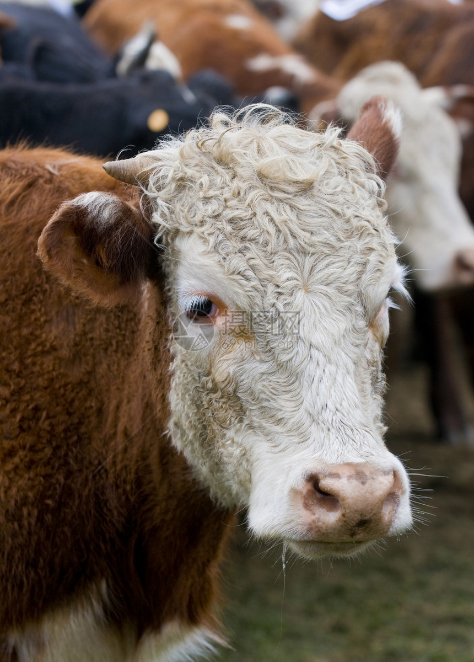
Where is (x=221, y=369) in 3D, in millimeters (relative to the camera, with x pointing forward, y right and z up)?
(2211, -49, -127)

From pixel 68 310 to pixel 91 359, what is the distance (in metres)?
0.20

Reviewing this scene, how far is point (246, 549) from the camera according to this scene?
5.52 meters

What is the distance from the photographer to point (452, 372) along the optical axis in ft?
25.5

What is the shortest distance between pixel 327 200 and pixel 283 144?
288 mm

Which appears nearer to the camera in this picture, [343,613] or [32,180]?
[32,180]

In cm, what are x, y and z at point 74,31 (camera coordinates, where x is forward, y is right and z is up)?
(855, -205, 378)

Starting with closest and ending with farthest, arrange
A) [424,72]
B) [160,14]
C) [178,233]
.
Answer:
[178,233]
[424,72]
[160,14]

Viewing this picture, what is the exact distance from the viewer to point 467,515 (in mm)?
5934

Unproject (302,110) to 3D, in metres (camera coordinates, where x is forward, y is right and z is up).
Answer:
(7.26, 0.70, 2.36)

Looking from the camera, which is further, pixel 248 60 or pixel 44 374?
pixel 248 60

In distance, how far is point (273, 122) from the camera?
8.32ft

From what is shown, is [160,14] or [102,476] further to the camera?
[160,14]

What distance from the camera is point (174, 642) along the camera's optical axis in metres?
2.85

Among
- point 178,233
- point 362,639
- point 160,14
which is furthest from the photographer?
point 160,14

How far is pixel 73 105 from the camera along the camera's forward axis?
5.29 metres

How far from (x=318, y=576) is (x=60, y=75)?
493cm

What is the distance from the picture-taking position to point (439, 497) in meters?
6.29

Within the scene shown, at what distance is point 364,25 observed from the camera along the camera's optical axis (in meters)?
8.90

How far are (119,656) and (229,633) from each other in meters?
0.58

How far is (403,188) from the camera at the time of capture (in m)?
5.79

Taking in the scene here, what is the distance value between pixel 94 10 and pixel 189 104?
22.3 feet

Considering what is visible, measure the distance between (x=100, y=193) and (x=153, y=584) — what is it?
1556 mm
